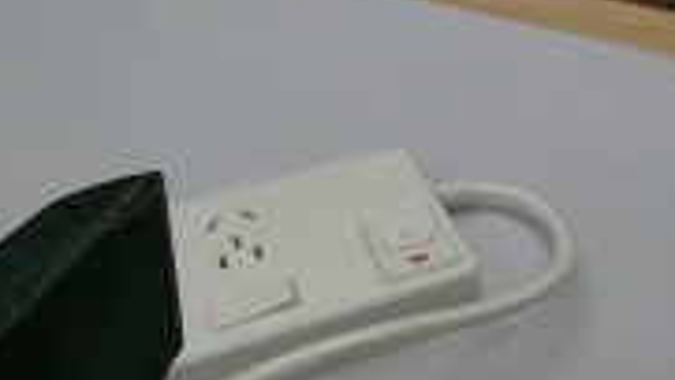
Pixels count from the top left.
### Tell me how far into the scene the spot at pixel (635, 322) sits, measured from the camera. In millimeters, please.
It's 276 mm away.

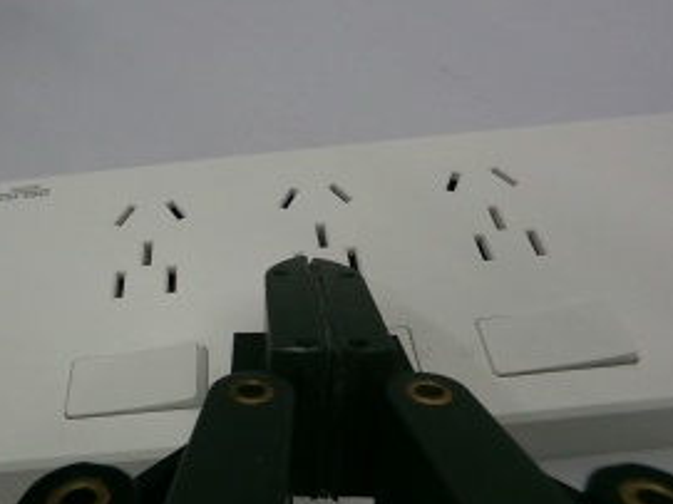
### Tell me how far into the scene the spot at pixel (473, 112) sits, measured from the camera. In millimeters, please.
It's 208 mm away.

